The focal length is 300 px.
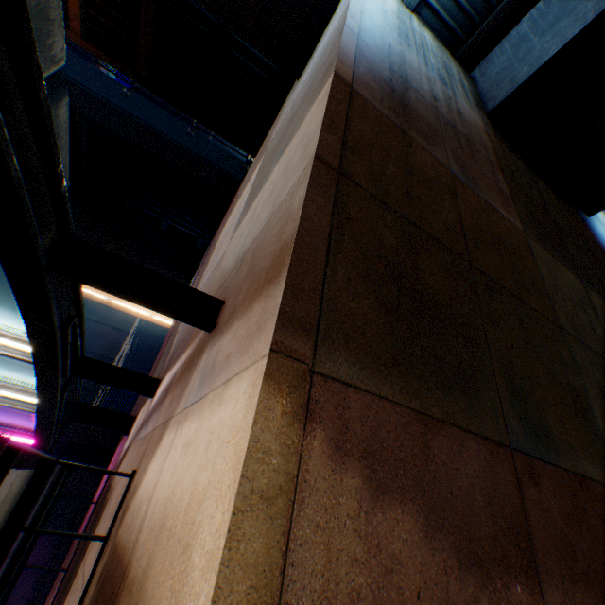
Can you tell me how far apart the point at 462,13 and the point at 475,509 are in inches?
392

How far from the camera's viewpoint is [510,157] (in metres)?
5.92

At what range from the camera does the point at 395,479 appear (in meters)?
1.33

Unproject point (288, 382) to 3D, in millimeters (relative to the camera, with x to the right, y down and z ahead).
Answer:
(-57, 331, 1255)

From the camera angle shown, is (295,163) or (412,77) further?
(412,77)

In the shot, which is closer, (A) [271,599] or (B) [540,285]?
(A) [271,599]

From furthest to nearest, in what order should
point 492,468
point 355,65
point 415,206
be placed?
point 355,65 → point 415,206 → point 492,468

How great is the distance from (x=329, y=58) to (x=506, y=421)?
170 inches

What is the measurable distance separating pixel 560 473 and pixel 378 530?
171 cm

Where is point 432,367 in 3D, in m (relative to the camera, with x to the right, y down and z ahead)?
(0.78, 0.39, 1.81)

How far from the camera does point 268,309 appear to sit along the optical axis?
4.99ft

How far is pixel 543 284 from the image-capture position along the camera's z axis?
3617 mm

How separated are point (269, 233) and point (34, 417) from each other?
38.5 feet

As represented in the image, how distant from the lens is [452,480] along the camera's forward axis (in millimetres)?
1507

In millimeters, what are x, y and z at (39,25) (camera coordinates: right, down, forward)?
(-6453, -6777, 7414)

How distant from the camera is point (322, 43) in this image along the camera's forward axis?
18.6ft

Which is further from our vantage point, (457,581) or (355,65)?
(355,65)

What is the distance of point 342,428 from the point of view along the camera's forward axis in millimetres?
1298

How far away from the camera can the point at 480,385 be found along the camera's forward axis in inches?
78.7

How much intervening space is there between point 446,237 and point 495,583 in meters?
2.32

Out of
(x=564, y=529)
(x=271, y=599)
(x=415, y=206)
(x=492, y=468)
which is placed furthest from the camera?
(x=415, y=206)

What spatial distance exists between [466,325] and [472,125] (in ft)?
15.7

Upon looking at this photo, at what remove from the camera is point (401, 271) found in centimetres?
207
